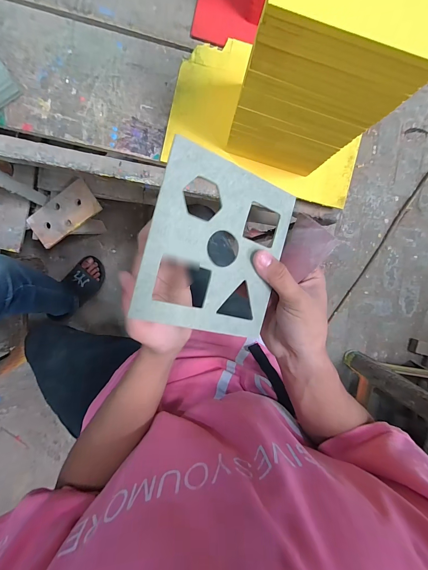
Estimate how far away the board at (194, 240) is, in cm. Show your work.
Edges: (236, 165), (191, 329)
True span ≈ 13.8 cm
Span in the image = √((236 − 191)² + (329 − 165)²) = 170 px
Focal length ≈ 280 px
Depth = focal length × true span ÷ span in the image = 280 × 13.8 ÷ 170 = 22.7 cm
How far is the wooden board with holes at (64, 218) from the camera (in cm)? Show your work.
Edges: (34, 238), (92, 193)
True span ≈ 19.0 cm
Span in the image = √((92 − 34)² + (238 − 193)²) = 73 px
Depth = focal length × true span ÷ span in the image = 280 × 19.0 ÷ 73 = 72.9 cm
